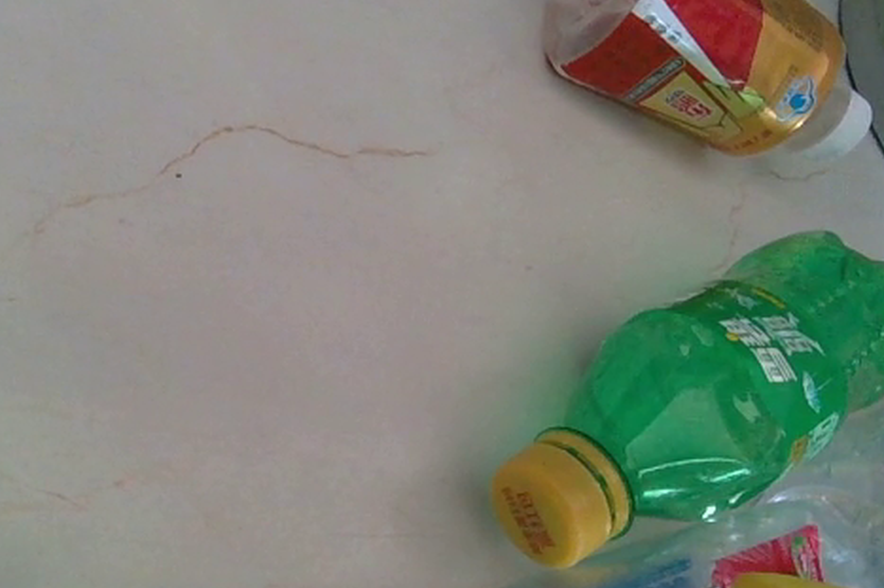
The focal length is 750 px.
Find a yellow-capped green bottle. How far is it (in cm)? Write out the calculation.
Position in the image: (731, 388)
Edges: (660, 309), (759, 491)
Apparent size = √((759 - 660)² + (491 - 309)²) = 207 px
Actual size ≈ 5.5 cm
Depth = focal length × actual size / apparent size = 750 × 5.5 / 207 = 19.9 cm
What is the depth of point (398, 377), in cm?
21.3
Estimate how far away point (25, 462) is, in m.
0.165
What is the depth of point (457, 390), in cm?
22.0
